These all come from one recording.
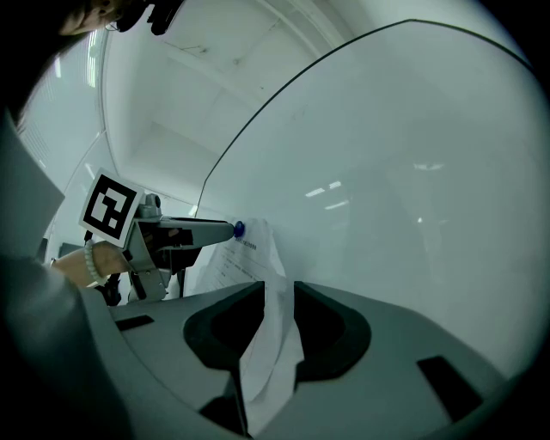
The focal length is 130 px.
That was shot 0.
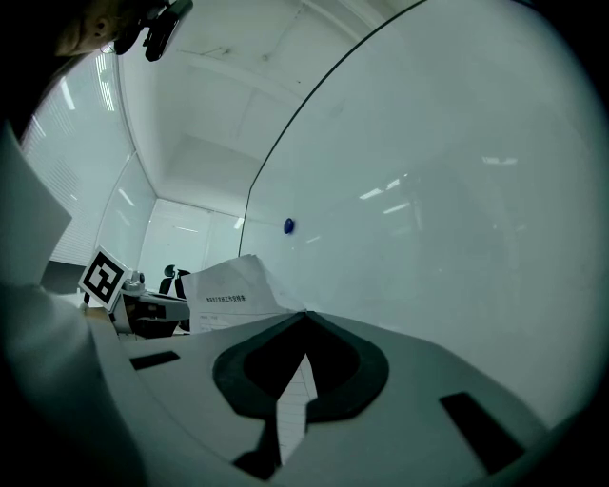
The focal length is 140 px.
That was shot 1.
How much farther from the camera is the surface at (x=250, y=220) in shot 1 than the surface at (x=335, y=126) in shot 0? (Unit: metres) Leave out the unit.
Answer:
0.521
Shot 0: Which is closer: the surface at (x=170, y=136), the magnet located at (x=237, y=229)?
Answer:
magnet located at (x=237, y=229)
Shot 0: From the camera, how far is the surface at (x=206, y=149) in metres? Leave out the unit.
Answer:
2.715
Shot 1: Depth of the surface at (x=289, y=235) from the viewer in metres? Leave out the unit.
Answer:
0.260
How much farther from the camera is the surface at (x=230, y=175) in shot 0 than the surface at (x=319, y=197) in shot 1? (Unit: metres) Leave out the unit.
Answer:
0.166
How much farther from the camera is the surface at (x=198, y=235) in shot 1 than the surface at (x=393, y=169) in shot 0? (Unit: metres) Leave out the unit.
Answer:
2.202
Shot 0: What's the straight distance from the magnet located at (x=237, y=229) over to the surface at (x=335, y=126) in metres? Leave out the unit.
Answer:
0.205
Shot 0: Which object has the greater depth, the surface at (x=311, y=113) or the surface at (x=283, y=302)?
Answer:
surface at (x=311, y=113)
